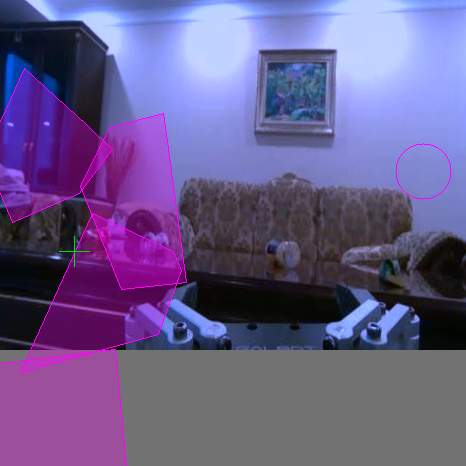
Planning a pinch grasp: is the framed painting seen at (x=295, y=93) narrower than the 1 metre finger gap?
yes

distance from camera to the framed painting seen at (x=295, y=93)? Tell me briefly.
The camera sees the framed painting seen at (x=295, y=93) at a depth of 2.82 metres.

